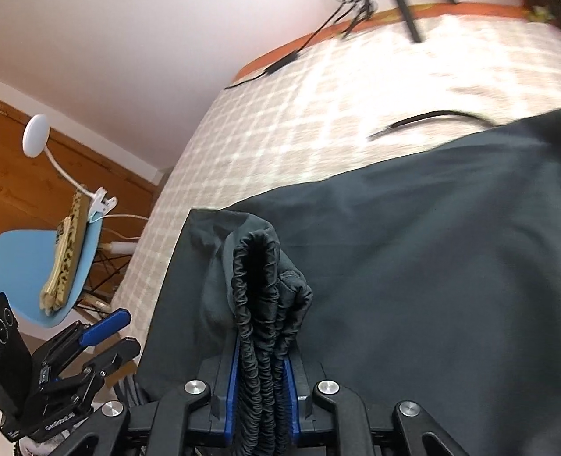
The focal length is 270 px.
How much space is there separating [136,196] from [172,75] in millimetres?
1003

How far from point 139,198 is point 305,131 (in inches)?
59.78

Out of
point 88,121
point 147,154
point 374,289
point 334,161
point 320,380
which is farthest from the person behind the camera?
point 147,154

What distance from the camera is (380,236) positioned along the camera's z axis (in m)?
0.156

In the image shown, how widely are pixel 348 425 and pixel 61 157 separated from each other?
5.227 feet

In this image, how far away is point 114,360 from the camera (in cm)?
15.6

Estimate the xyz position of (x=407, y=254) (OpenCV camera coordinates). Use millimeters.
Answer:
(71, 13, 140)

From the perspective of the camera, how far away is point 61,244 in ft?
1.971

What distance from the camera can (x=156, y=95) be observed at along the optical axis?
32.07 inches

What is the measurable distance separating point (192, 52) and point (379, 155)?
63.8cm

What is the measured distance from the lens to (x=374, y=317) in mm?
137

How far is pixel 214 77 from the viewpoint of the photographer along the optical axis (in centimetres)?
66.9

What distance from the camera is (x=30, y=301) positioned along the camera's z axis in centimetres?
64.0

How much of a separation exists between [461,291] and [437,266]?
0.064 feet

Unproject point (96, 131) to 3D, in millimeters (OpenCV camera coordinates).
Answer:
(-1012, -588, 1219)

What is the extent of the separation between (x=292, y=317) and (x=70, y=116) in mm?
1639

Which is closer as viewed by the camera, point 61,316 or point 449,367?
point 449,367

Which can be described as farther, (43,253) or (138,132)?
(138,132)

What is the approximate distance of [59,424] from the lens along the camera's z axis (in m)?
0.105

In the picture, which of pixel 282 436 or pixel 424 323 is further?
pixel 424 323

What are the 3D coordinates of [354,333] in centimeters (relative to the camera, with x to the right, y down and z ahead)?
(4.2, 5.7, 13.9)

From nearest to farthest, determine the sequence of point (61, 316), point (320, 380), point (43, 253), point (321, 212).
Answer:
point (320, 380) < point (321, 212) < point (61, 316) < point (43, 253)

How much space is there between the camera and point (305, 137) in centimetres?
26.3
